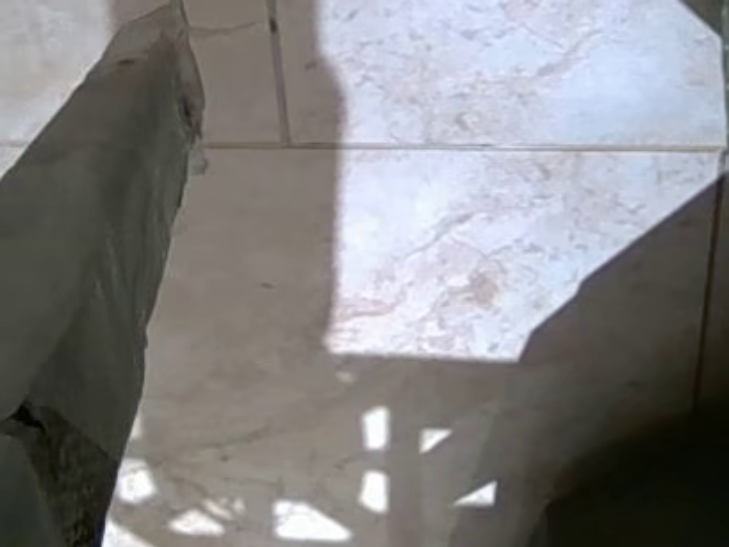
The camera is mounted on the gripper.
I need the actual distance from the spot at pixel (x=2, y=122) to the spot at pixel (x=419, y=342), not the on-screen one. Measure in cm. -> ~25.1 cm
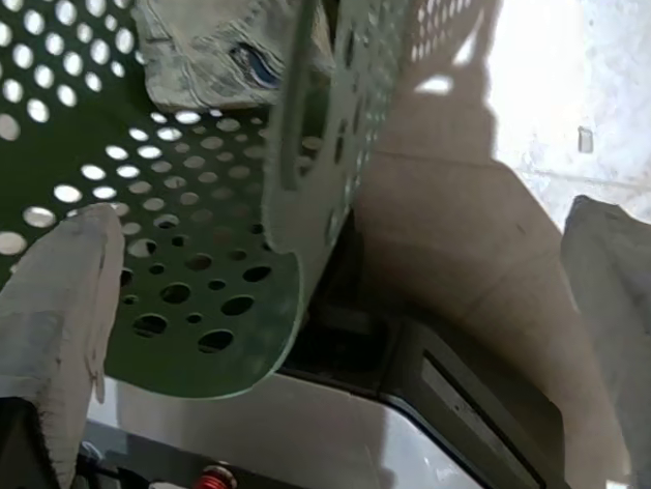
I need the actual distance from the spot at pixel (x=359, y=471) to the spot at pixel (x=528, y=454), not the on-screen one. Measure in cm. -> ~12.0 cm
